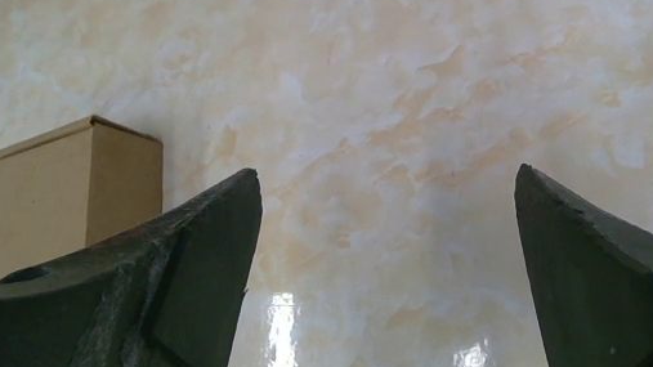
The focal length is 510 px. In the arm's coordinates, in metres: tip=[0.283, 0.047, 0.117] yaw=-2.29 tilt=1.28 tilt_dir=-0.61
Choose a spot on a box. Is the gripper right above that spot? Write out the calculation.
Box: at (74, 184)
Where the gripper would land: (467, 232)
Gap right in the picture: about -0.197 m
Gap up in the picture: about 0.026 m
Picture right, in the arm's axes = (cos(yaw), sin(yaw)) = (cos(-2.29), sin(-2.29)) = (-0.659, -0.752)
Picture up, in the arm's axes = (-sin(yaw), cos(yaw)) = (0.752, -0.659)
Move = gap right * picture right + gap up * picture up = -0.197 * (-0.659, -0.752) + 0.026 * (0.752, -0.659) = (0.149, 0.131) m
Goal = tip + move = (0.283, 0.047) + (0.149, 0.131) = (0.432, 0.178) m
Length of the move = sqrt(0.149^2 + 0.131^2) = 0.198 m
Lined up (within 0.02 m)? 0.198 >= 0.02, so no
